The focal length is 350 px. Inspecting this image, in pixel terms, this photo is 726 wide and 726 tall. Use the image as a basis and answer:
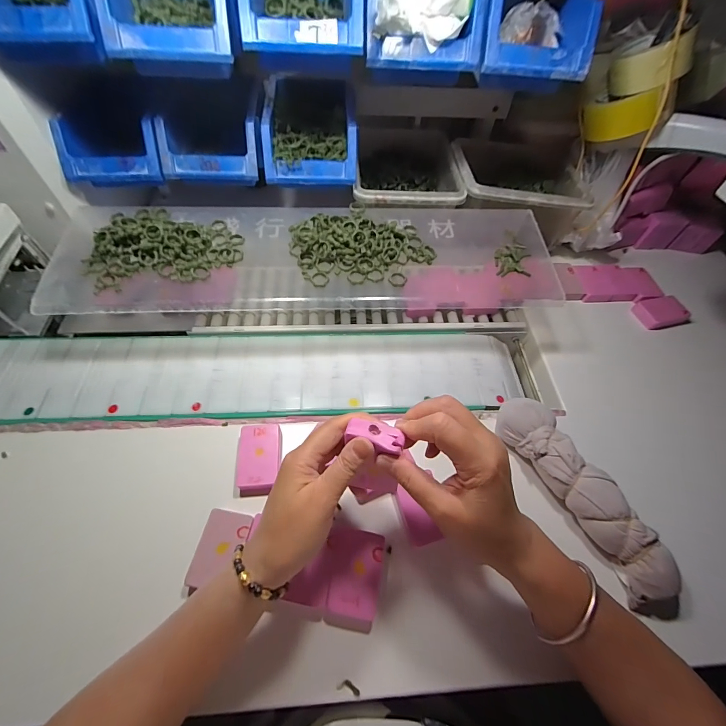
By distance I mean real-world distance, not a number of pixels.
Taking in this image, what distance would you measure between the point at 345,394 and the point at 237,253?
0.217m

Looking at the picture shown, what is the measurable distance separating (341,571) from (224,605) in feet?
0.400

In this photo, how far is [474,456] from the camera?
23.0cm

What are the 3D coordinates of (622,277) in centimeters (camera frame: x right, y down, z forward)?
(42.8, -14.1, 57.3)

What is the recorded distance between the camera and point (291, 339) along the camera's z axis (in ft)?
1.579

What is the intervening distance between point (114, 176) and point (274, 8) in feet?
0.912

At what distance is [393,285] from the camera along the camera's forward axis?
16.30 inches

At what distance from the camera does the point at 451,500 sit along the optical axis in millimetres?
241

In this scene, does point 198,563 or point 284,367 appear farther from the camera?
point 284,367

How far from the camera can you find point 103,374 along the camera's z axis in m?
0.429

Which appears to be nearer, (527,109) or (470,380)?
(470,380)

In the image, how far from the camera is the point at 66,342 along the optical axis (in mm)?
454

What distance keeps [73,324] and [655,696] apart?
72.0 centimetres

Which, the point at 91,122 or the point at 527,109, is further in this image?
the point at 527,109

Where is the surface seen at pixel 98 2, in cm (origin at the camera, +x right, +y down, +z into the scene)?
(-25.2, -34.3, 33.2)

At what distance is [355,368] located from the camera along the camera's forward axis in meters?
0.459

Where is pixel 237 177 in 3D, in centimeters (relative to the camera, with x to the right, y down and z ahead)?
(-16.7, -24.6, 46.2)

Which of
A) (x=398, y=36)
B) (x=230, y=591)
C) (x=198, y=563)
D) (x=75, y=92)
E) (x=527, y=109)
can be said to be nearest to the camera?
(x=230, y=591)

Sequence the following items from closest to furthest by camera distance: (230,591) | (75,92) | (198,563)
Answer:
(230,591)
(198,563)
(75,92)

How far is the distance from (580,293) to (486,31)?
1.232 ft

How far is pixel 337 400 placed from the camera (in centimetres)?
43.5

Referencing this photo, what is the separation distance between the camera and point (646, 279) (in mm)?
572

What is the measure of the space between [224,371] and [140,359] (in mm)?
109
